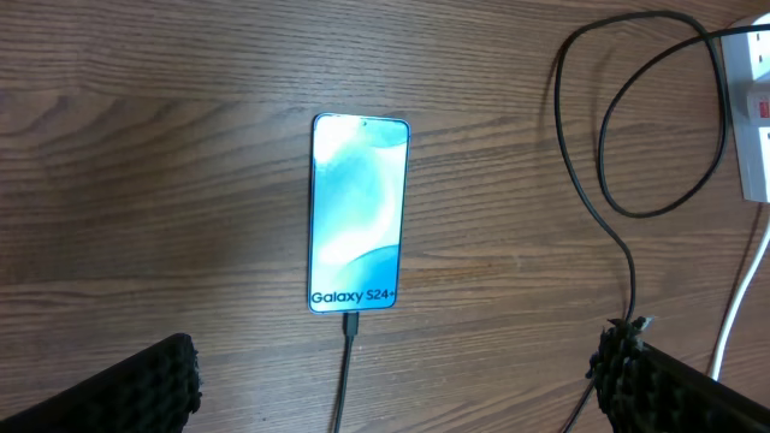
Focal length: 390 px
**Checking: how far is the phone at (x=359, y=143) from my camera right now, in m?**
0.30 m, roughly.

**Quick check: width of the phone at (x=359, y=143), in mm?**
It's about 74 mm across.

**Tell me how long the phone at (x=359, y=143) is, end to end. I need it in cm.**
Estimated 16 cm.

